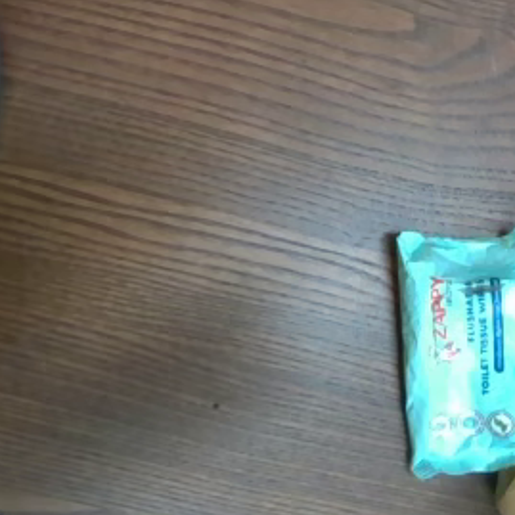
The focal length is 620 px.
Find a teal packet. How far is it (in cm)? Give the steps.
Pixel: (475, 280)
Endpoints: (474, 239), (487, 469)
Span in the image = sqrt((487 - 474)**2 + (469 - 239)**2) = 230 px
Actual span ~ 11.8 cm
Depth = focal length * actual span / span in the image = 620 * 11.8 / 230 = 31.8 cm
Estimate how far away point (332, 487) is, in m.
0.334
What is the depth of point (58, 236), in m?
0.307
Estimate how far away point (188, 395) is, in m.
0.321
